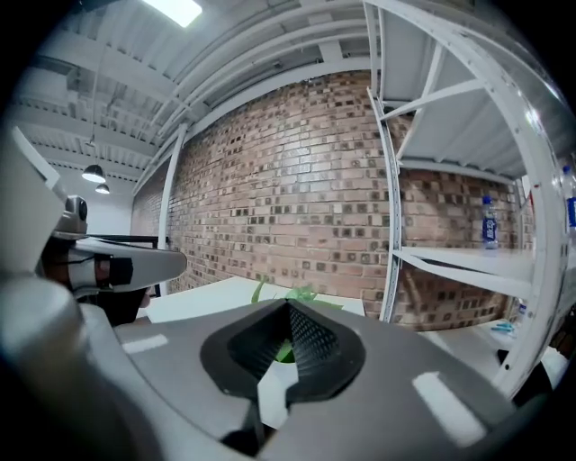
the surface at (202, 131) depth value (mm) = 1321
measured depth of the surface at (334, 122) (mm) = 686
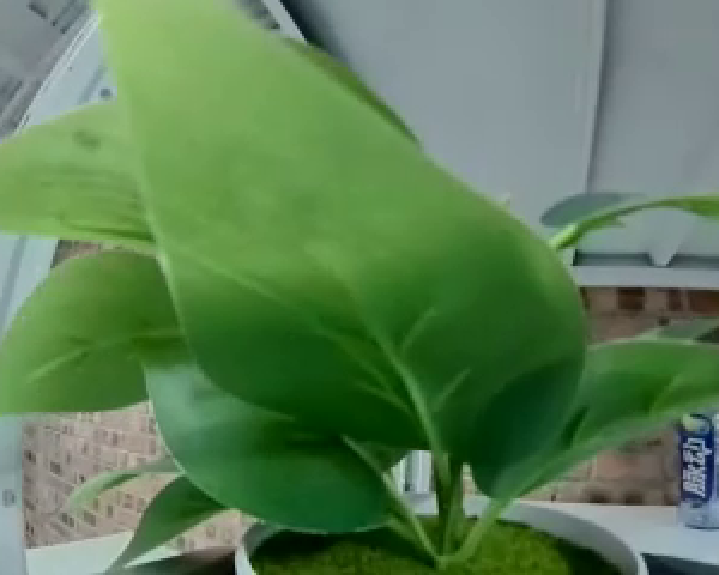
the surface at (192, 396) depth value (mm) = 72
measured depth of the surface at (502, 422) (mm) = 62
